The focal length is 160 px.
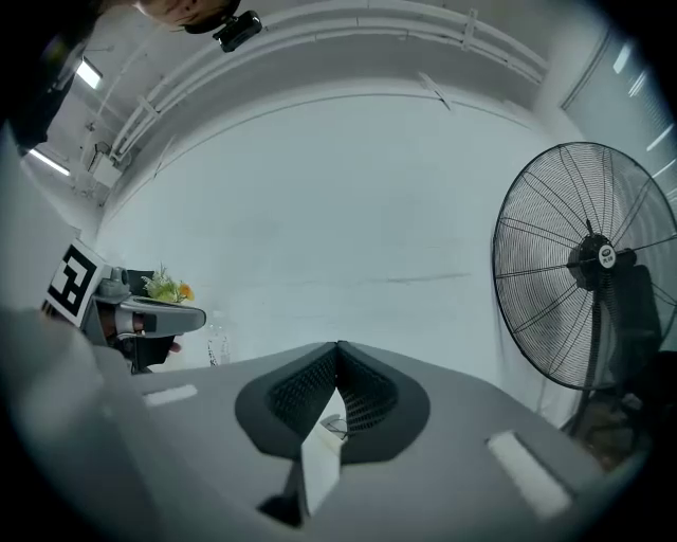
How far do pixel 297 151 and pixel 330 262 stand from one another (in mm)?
539

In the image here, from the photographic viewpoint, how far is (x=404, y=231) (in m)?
0.488

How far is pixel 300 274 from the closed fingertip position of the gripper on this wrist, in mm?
415

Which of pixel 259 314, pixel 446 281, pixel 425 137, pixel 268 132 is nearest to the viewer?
pixel 446 281

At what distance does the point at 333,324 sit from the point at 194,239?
0.756m

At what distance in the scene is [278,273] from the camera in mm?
514

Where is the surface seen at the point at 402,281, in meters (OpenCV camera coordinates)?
(0.189, 0.043, 0.460)

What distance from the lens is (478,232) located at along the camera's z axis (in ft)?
1.478

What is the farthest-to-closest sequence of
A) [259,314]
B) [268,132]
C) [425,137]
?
[268,132]
[425,137]
[259,314]

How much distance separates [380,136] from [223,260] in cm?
84.9

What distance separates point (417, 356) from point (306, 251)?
474 millimetres

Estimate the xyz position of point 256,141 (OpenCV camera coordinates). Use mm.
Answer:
(-453, -686, 683)

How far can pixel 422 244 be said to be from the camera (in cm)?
47.3

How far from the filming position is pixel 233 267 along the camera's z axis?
54.4 centimetres

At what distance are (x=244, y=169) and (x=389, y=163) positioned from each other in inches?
26.29

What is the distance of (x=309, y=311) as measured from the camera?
476mm

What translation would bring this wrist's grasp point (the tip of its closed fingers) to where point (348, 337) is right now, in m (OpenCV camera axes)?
(0.034, 0.154, 0.339)

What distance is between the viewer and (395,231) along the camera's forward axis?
0.492m

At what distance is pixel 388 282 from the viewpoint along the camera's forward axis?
464mm

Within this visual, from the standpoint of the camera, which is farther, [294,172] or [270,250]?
[294,172]

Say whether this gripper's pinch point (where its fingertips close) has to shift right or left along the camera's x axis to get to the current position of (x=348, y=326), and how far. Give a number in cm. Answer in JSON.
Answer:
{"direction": "right", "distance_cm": 3.4}

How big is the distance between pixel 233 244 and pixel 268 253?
0.586 feet

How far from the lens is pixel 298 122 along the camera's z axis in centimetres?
67.0

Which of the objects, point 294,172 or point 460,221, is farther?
point 294,172

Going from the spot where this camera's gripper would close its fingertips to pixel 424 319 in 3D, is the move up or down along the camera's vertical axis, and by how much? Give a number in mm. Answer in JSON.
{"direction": "down", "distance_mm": 102}

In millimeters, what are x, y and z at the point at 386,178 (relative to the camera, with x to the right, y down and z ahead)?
(174, -326, 534)
